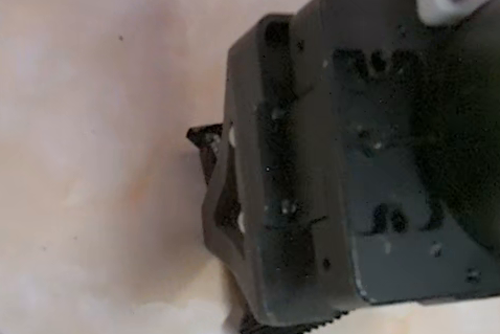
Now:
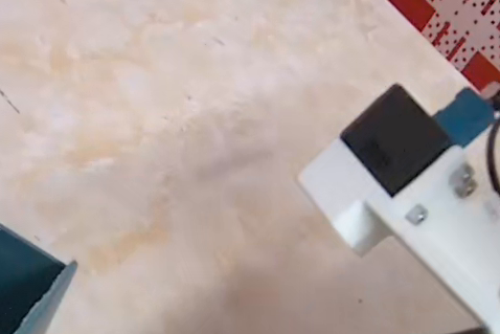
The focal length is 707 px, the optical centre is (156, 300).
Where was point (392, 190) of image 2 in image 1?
moved
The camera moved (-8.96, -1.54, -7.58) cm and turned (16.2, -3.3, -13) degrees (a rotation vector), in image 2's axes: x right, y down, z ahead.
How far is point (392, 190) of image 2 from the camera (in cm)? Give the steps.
Match in image 1: it moved, so can't triangulate
Depth by eye ≈ 22.5 cm
